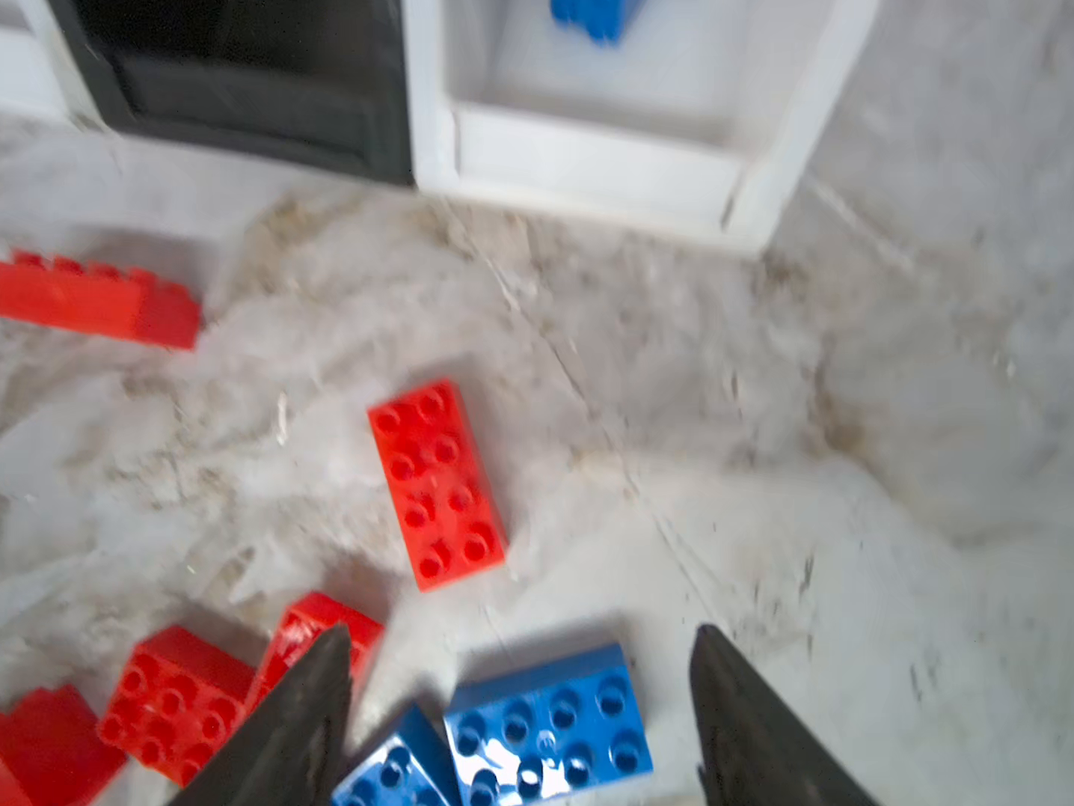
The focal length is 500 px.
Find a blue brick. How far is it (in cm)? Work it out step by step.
Pixel: (543, 729)
Edges: (452, 757), (638, 707)
Size in the image = √((638 − 452)² + (757 − 707)²) = 193 px
Actual size ≈ 6.4 cm
Distance = focal length × actual size / size in the image = 500 × 6.4 / 193 = 16.6 cm
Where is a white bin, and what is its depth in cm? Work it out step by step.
Pixel: (633, 142)
Edges: (408, 87), (843, 87)
Size in the image = 843 − 408 = 435 px
Actual size ≈ 12.4 cm
Distance = focal length × actual size / size in the image = 500 × 12.4 / 435 = 14.3 cm
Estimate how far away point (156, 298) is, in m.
0.186
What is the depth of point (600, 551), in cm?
18.8
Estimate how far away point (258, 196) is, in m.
0.213
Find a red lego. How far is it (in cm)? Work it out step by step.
Pixel: (449, 516)
Edges: (393, 498), (482, 470)
Size in the image = √((482 − 393)² + (498 − 470)²) = 93 px
Actual size ≈ 3.3 cm
Distance = focal length × actual size / size in the image = 500 × 3.3 / 93 = 17.7 cm
